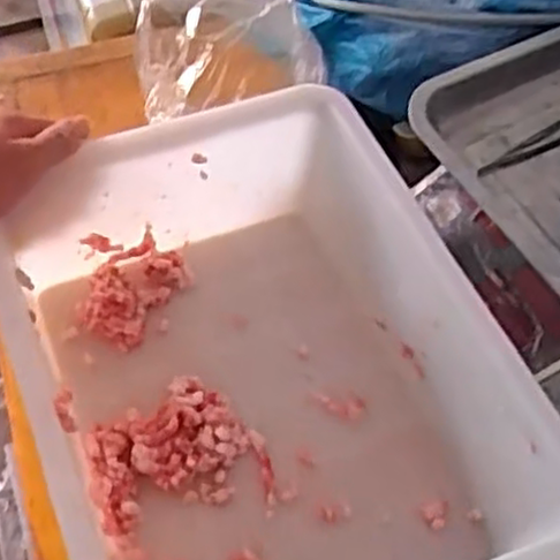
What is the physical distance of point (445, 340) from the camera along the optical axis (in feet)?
1.820

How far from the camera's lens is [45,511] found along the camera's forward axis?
1.740ft

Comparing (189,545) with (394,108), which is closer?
(189,545)

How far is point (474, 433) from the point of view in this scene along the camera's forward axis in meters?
0.536

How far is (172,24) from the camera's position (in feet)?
2.538

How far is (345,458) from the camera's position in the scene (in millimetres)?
575

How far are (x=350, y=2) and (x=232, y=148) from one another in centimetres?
23.6

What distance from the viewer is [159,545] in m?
0.524

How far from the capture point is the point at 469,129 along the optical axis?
66.6 centimetres

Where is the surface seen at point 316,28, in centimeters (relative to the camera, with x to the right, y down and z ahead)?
(3.2, -23.5, 79.2)

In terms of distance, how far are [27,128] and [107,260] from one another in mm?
135

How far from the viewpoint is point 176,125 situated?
0.592 metres

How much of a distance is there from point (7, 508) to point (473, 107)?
0.471 metres

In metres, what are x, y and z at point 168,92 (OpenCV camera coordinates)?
(-0.100, -0.165, 0.730)

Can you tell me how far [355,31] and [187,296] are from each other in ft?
1.009

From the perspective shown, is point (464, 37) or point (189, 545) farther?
point (464, 37)

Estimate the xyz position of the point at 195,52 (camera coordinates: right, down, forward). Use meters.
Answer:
(-0.075, -0.194, 0.713)

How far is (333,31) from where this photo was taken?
0.782 metres

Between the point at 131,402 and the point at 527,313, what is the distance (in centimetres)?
31.0

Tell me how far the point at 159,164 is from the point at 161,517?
254 mm
